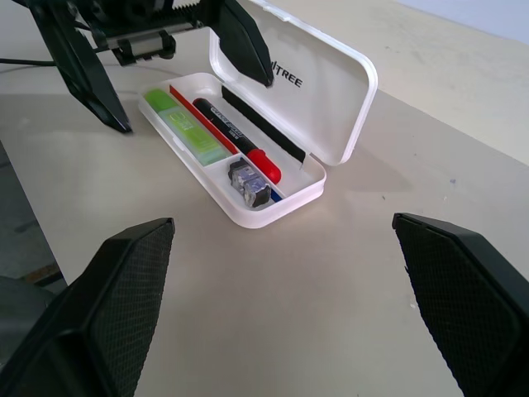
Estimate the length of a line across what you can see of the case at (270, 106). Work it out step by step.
Actual size ≈ 14.5 cm
Edge pixels: (194, 175), (341, 43)
Size in the image = √((341 − 194)² + (175 − 43)²) = 198 px
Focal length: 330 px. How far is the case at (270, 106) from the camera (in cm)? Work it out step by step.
Distance = focal length × actual size ÷ size in the image = 330 × 14.5 ÷ 198 = 24.2 cm
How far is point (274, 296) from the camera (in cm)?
20.2
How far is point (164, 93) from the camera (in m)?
0.320
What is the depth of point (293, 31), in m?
0.245
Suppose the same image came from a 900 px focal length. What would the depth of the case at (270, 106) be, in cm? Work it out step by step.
Distance = focal length × actual size ÷ size in the image = 900 × 14.5 ÷ 198 = 65.9 cm
